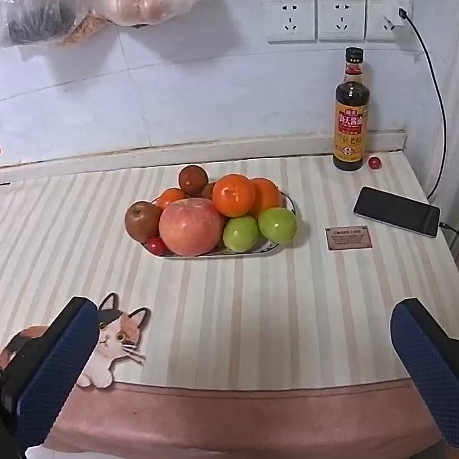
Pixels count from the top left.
**If the phone were nudged slightly to the left in the image, would the gap between it and the brown fruit @ x=143, y=220 in the photo shrink?**
yes

**If I'm looking into the lens and want the brown fruit @ x=143, y=220 moved next to the small brown card @ x=349, y=237, do I move it to my right or left?**
left

**If the camera swivels sideways, in which direction, left or right, does the phone get centred before it is lost?**
right

